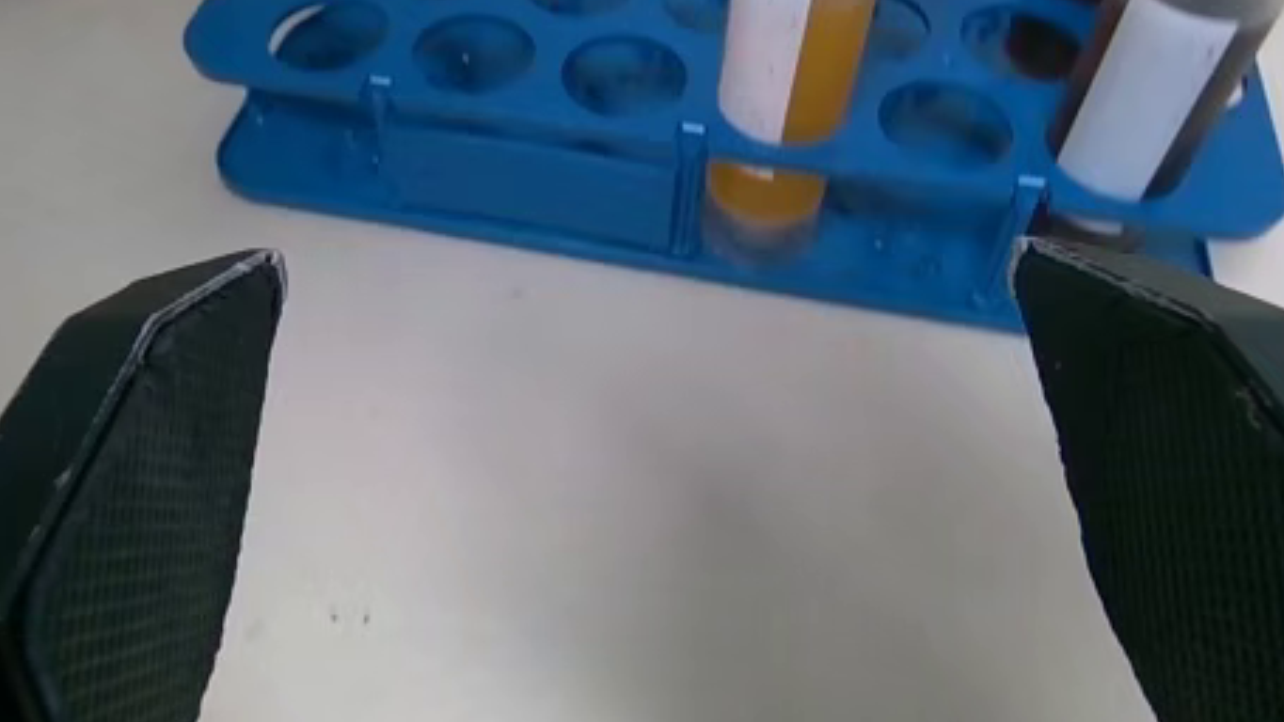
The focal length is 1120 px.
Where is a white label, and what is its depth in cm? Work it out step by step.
Pixel: (1164, 54)
Edges: (1099, 73), (1187, 117)
Size in the image = sqrt((1187 - 1099)**2 + (117 - 73)**2) = 98 px
True size ~ 1.7 cm
Depth = focal length * true size / size in the image = 1120 * 1.7 / 98 = 19.4 cm
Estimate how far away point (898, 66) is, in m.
0.246
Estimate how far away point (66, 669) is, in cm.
6.1
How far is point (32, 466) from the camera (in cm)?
6.4
